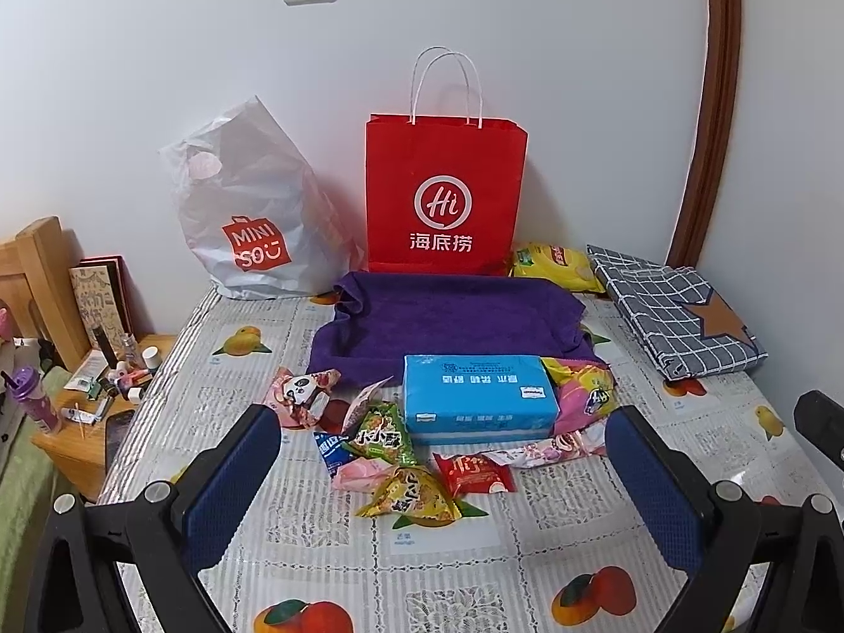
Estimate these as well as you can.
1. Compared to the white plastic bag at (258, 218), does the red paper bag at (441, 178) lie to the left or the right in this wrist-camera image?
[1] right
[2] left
[1]
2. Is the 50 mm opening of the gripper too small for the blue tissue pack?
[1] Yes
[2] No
[1]
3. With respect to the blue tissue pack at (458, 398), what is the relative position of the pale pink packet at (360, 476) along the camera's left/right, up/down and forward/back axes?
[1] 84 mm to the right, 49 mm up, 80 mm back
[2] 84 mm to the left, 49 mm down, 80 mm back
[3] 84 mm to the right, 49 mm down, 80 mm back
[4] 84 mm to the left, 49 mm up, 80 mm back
[2]
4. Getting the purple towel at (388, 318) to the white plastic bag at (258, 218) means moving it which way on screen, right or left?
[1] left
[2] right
[1]
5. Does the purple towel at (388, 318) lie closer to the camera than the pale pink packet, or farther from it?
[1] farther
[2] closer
[1]
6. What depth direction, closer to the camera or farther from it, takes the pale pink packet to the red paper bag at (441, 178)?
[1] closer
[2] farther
[2]
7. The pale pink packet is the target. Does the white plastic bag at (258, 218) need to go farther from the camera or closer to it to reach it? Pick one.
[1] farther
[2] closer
[2]
